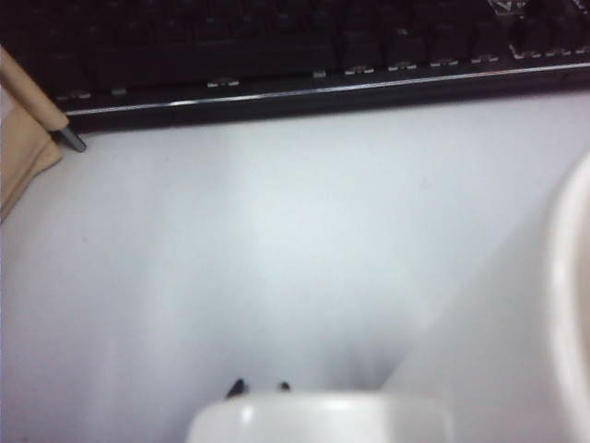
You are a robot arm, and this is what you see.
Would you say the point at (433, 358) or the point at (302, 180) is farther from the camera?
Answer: the point at (302, 180)
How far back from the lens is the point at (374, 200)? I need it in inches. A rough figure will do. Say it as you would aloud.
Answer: eight inches
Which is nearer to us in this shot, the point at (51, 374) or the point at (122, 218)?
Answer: the point at (51, 374)
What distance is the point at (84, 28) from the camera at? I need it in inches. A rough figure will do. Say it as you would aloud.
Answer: eight inches
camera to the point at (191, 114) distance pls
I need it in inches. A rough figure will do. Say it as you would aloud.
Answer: nine inches
